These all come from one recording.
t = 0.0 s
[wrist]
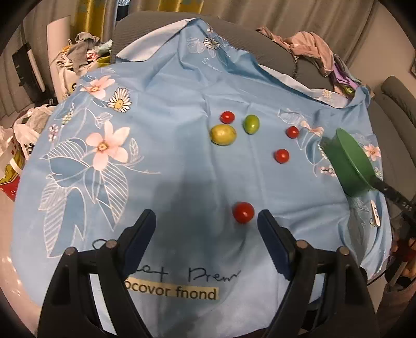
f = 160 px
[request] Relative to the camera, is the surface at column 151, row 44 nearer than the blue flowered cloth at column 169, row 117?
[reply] no
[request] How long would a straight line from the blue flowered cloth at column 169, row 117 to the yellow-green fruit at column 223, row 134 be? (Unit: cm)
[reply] They're about 9.7 centimetres apart.
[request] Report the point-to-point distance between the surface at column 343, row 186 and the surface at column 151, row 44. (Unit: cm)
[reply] It comes to 71.4 centimetres.
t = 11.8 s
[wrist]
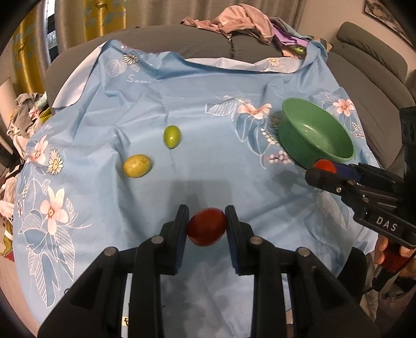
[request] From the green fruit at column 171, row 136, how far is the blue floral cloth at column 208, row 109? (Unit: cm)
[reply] The distance is about 11.3 centimetres.
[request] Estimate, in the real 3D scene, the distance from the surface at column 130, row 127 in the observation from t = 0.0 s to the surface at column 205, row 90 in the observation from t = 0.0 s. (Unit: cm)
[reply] That's roughly 19.5 centimetres.
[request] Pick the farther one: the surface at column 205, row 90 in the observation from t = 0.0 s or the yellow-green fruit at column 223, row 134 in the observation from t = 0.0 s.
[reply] The surface at column 205, row 90 in the observation from t = 0.0 s is the more distant one.
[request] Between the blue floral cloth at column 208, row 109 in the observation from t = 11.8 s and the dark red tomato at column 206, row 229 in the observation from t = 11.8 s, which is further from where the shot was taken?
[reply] The blue floral cloth is more distant.
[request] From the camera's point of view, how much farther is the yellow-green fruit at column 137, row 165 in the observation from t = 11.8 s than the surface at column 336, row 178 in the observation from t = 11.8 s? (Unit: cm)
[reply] 11.9 centimetres more distance.
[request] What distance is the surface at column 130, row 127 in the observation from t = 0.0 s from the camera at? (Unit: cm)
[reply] Its depth is about 23.2 centimetres.
